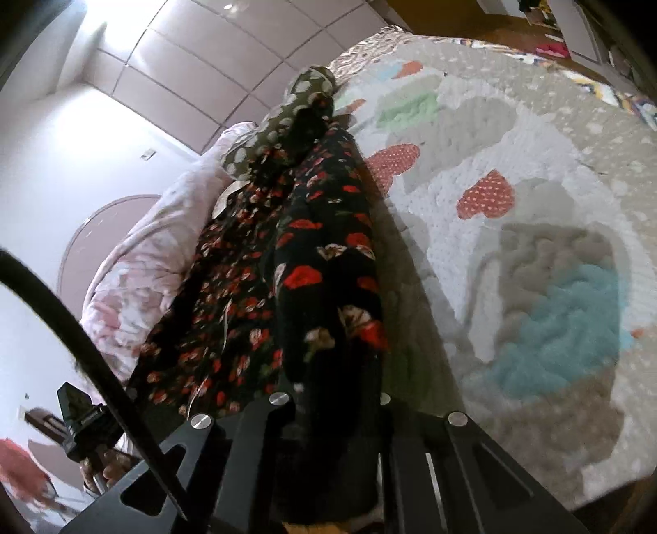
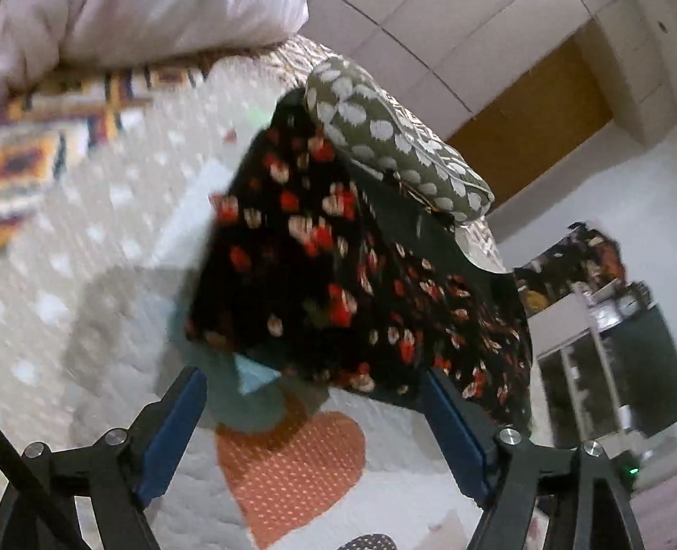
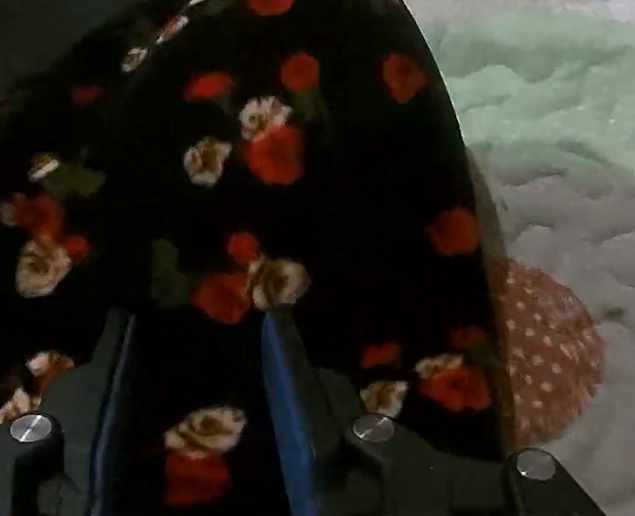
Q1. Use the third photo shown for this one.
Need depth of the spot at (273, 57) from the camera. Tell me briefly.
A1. Around 11.4 cm.

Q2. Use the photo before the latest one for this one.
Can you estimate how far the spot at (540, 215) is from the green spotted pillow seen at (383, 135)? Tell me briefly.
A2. Estimated: 298.4 cm.

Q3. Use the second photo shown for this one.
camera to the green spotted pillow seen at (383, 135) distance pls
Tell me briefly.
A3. I'd say 43.9 cm.

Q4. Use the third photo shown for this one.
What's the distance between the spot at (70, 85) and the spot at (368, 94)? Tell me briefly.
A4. roughly 8.0 cm

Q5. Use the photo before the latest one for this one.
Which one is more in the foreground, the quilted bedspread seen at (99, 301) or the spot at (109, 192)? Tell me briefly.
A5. the quilted bedspread seen at (99, 301)

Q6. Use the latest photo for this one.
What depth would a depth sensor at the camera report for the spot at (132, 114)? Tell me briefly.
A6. Around 11.5 cm.

